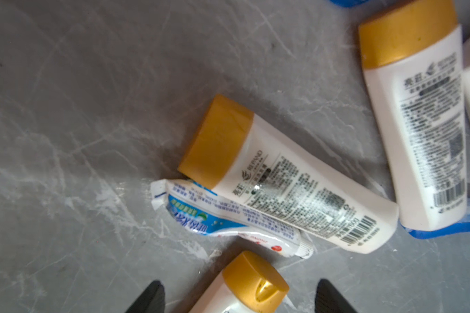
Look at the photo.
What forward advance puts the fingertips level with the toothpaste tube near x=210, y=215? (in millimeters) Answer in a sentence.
The toothpaste tube near x=210, y=215 lies ahead of the gripper tips, along the gripper axis, by 33 millimeters.
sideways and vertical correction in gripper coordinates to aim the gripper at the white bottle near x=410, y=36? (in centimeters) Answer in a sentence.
To line the gripper up with the white bottle near x=410, y=36 in its own frame, it should move 6.9 centimeters to the right and 8.8 centimeters up.
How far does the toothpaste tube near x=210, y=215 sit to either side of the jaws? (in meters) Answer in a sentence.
The off-center distance of the toothpaste tube near x=210, y=215 from the gripper centerline is 0.016 meters to the left.
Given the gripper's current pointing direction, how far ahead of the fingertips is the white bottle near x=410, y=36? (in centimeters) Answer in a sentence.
The approach depth from the fingertips to the white bottle near x=410, y=36 is about 4.5 centimeters.
